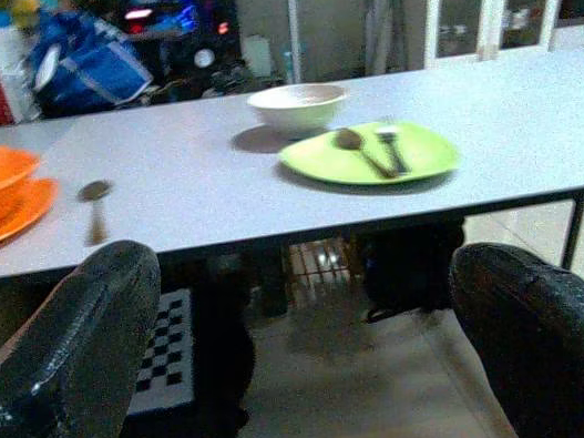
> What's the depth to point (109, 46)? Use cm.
108.6 centimeters.
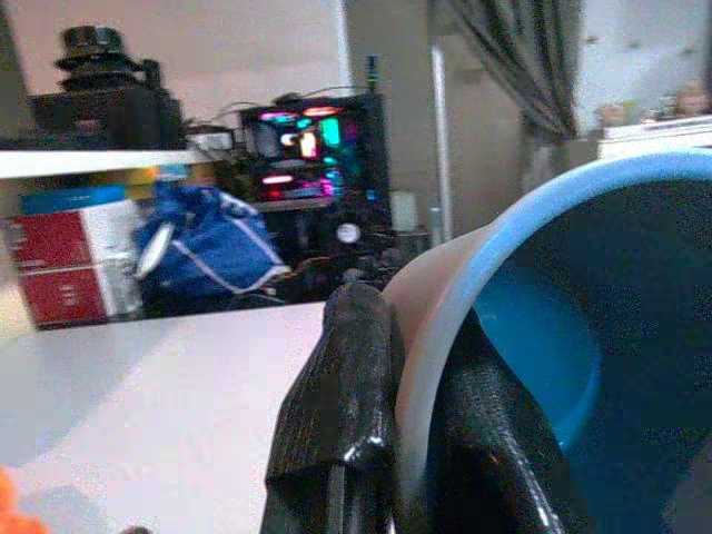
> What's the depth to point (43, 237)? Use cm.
79.7 centimeters.
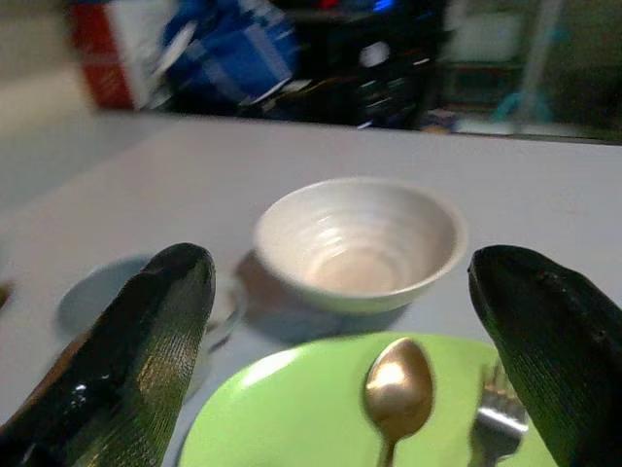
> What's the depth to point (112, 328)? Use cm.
6.4 centimeters.
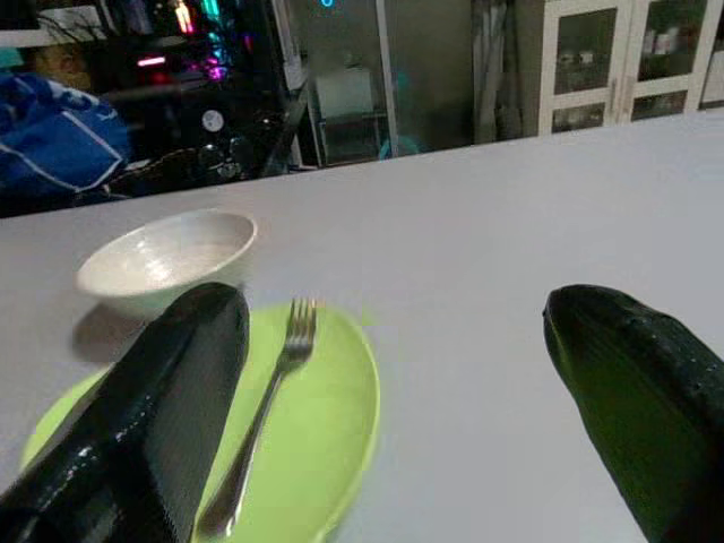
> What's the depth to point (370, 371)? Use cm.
29.0 centimeters.
